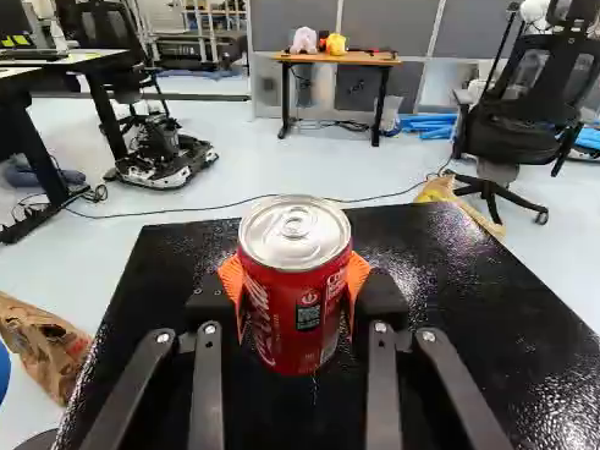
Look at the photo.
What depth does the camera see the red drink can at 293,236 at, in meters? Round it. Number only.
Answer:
0.14
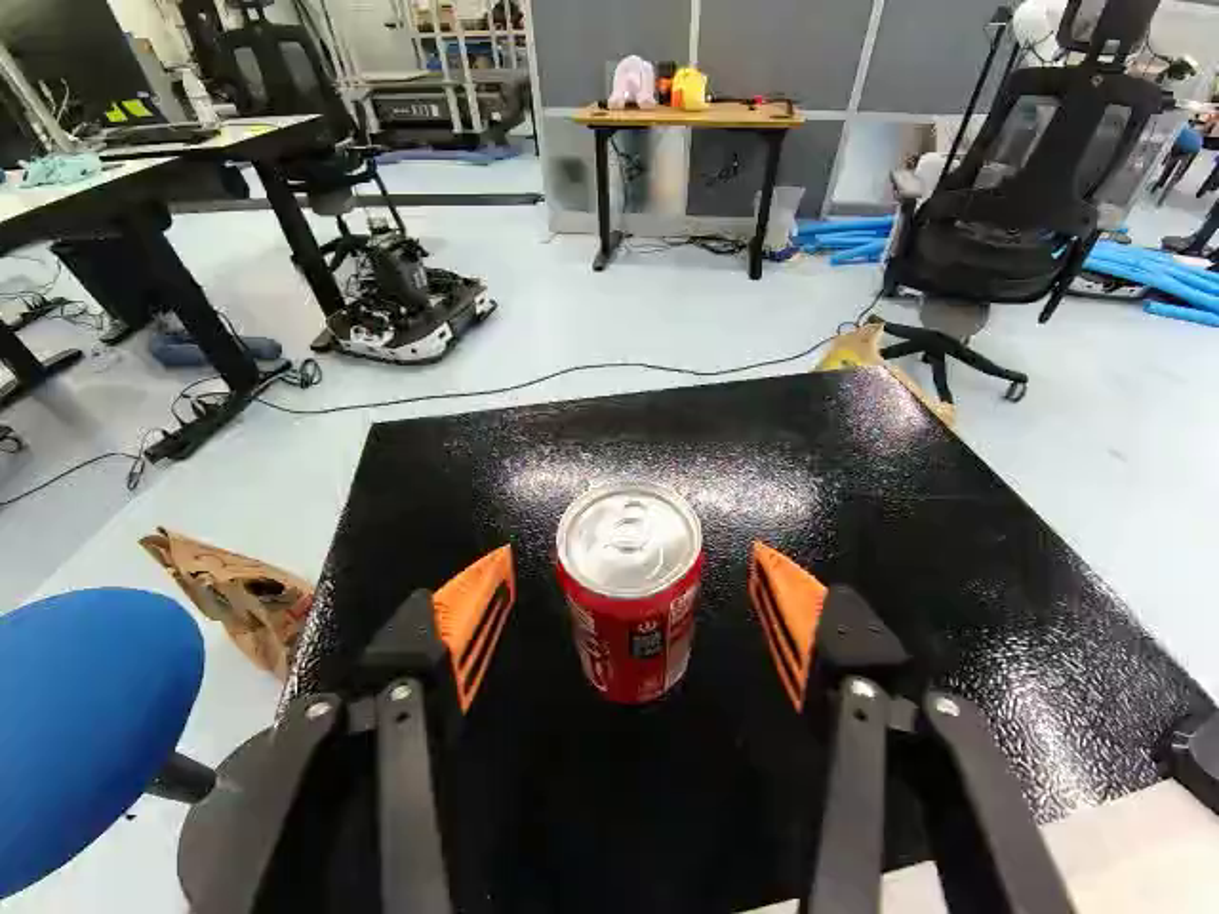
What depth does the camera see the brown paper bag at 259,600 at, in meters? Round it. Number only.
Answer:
0.81
